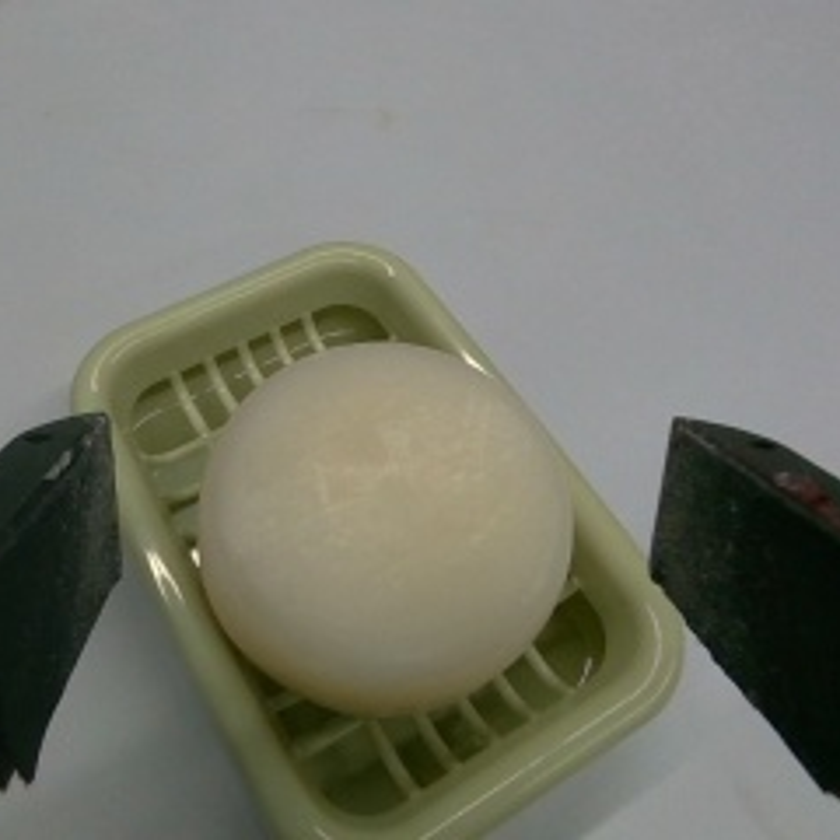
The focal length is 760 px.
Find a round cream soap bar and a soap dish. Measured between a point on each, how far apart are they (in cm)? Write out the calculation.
Round cream soap bar: pixel (386, 512), depth ≈ 12.6 cm
Soap dish: pixel (428, 775), depth ≈ 13.6 cm
Gap in the image plane ≈ 4.9 cm
Depth gap = 13.6 - 12.6 = 1.0 cm
Total distance = √(gap in the image plane² + depth gap²) = √(4.9² + 1.0²) = 5.0 cm
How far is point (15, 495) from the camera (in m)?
0.07
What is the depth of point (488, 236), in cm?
22.4
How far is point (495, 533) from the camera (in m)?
0.12
